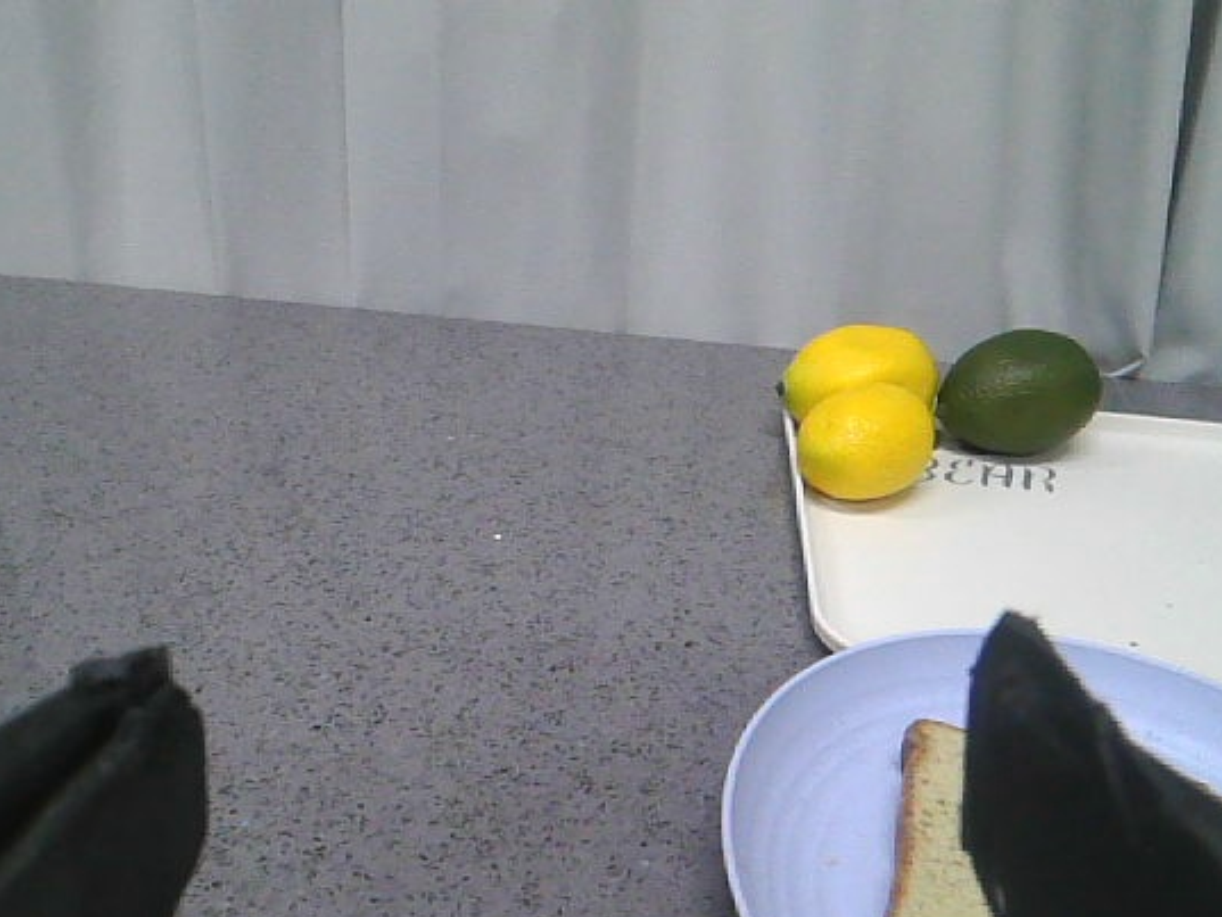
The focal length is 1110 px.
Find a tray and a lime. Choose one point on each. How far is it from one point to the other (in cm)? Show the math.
Tray: pixel (1159, 549), depth ≈ 53.8 cm
Lime: pixel (1020, 387), depth ≈ 58.5 cm
Offset across the image ≈ 9.5 cm
Depth offset = 58.5 − 53.8 = 4.7 cm
Straight-line distance = √(offset across the image² + depth offset²) = √(9.5² + 4.7²) = 10.6 cm
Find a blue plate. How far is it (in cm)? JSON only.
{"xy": [795, 797], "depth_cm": 36.1}
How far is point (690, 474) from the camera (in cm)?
57.8
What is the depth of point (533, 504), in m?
0.540
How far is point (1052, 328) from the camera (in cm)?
74.5
